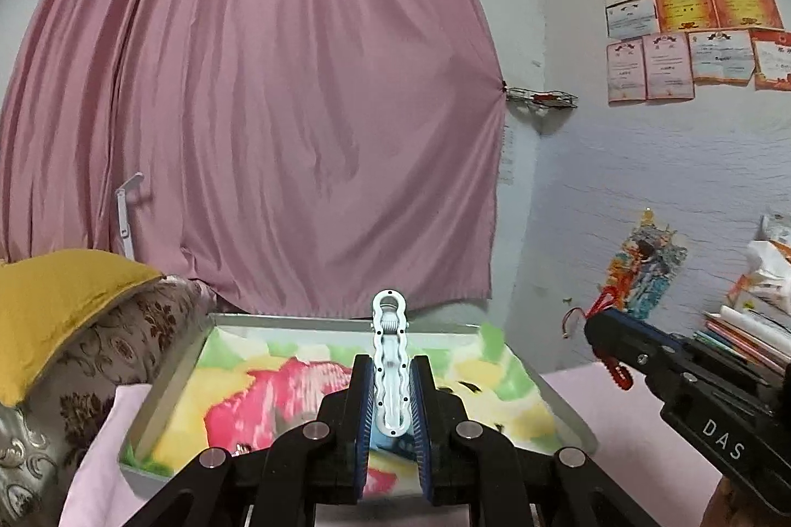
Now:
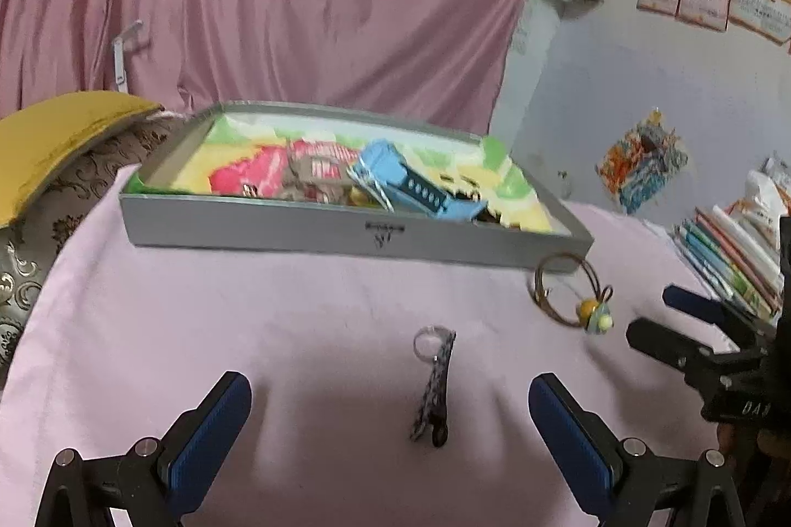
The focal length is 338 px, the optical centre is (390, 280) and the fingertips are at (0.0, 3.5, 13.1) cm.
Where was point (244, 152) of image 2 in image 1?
[238, 382]
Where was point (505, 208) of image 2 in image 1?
[508, 415]
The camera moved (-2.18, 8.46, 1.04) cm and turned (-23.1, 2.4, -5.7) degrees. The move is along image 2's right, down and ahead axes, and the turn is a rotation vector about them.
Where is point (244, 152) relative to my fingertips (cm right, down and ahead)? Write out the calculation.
Same point in image 1: (238, 382)
Lens distortion: too large to triangulate
Depth by eye ≈ 28.2 cm
Right of the camera ≈ -13.9 cm
Down from the camera ≈ -12.1 cm
Offset = (right, down, depth) - fingertips = (-13.9, -12.1, 28.2) - (0.0, 3.5, 13.1) = (-13.9, -15.6, 15.1) cm
Is that point where the fingertips would close? no
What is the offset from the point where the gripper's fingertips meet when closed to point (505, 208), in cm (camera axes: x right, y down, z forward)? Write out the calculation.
Same point in image 1: (508, 415)
Lens distortion: too large to triangulate
Depth by eye ≈ 31.3 cm
Right of the camera ≈ 11.3 cm
Down from the camera ≈ -7.1 cm
Offset = (right, down, depth) - fingertips = (11.3, -7.1, 31.3) - (0.0, 3.5, 13.1) = (11.3, -10.6, 18.2) cm
Is that point where the fingertips would close? no
